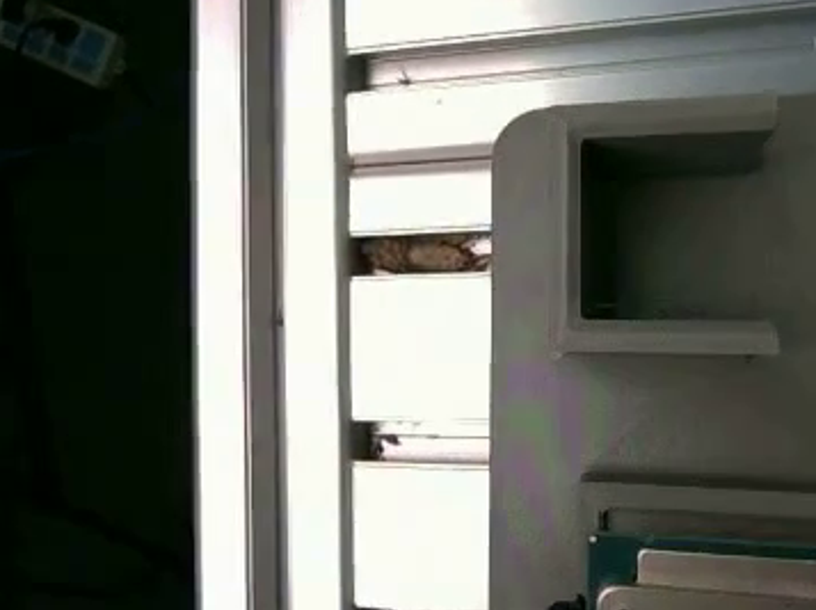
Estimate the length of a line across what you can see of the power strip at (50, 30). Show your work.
Actual size ~ 7.0 cm
Opposite edges: (37, 62), (60, 10)
Size in pixels = sqrt((60 - 37)**2 + (62 - 10)**2) = 57 px
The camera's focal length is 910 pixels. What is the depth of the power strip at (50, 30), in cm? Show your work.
Distance from the camera = focal length * actual size / size in pixels = 910 * 7.0 / 57 = 111.8 cm
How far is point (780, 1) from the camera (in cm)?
15.8
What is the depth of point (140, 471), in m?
1.063
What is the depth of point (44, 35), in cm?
111.1
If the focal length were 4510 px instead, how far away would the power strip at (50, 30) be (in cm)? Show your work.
Distance from the camera = focal length * actual size / size in pixels = 4510 * 7.0 / 57 = 553.9 cm
